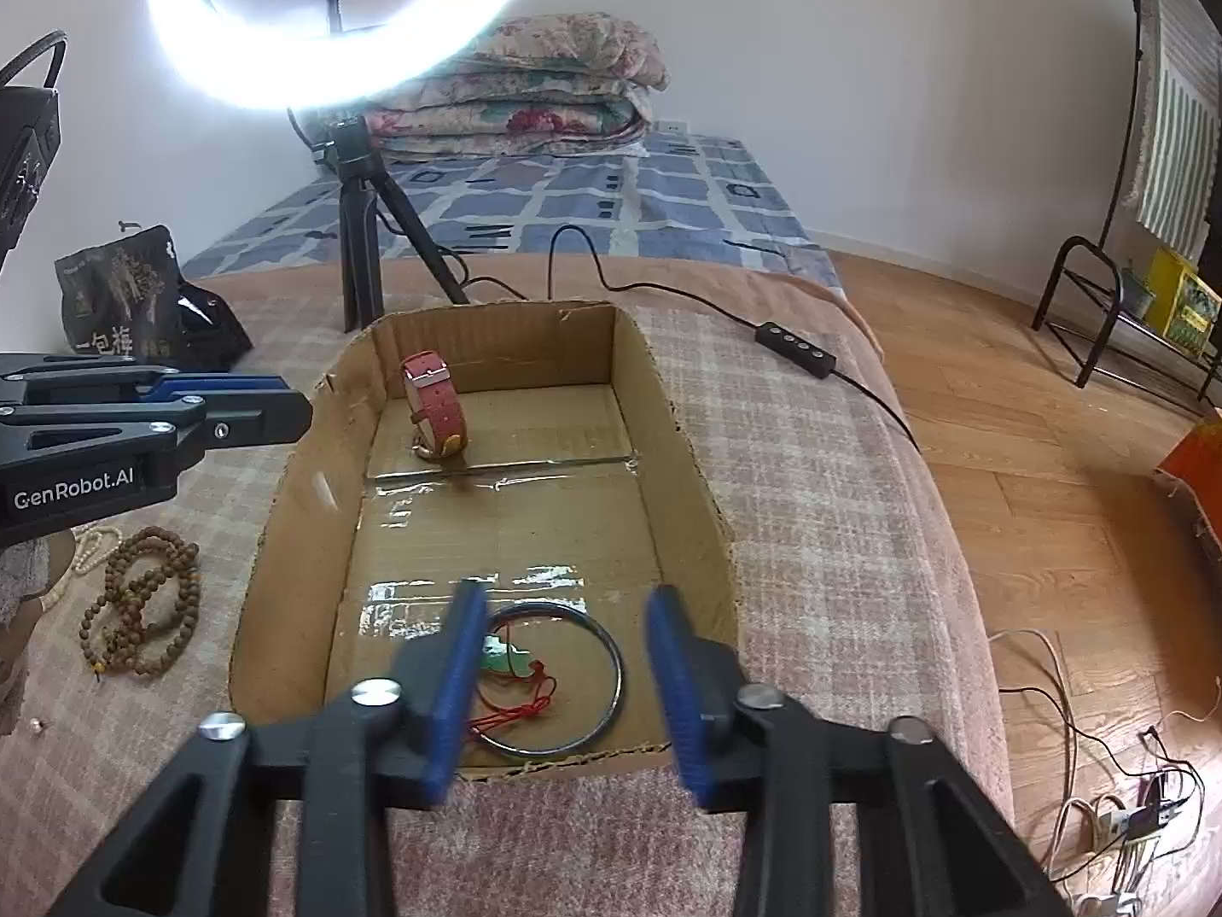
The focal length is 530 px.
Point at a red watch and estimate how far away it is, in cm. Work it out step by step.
Pixel: (439, 420)
Endpoints: (426, 351), (442, 458)
Apparent span = √((442 − 426)² + (458 − 351)²) = 108 px
True span ≈ 5.8 cm
Distance = focal length × true span / apparent span = 530 × 5.8 / 108 = 28.5 cm
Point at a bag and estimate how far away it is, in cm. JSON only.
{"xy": [126, 296], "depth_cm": 33.4}
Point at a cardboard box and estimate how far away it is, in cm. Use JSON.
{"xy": [577, 497], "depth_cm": 27.8}
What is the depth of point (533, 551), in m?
0.253
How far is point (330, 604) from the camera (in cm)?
22.2
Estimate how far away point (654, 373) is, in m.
0.261
